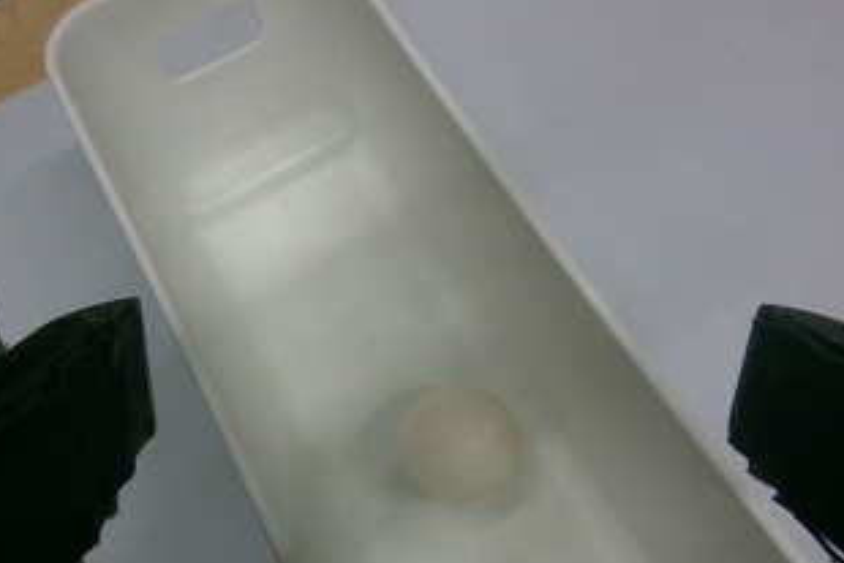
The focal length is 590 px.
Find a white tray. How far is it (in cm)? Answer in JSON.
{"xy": [363, 284], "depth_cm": 24.7}
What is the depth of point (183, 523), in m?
0.222
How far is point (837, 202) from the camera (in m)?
0.243
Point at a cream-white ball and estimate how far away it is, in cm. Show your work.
Position in the image: (461, 431)
Edge pixels: (404, 444), (521, 444)
Size in the image = 521 - 404 = 117 px
Real size ≈ 4.4 cm
Distance from the camera = focal length * real size / size in the image = 590 * 4.4 / 117 = 22.2 cm
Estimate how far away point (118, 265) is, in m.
0.260
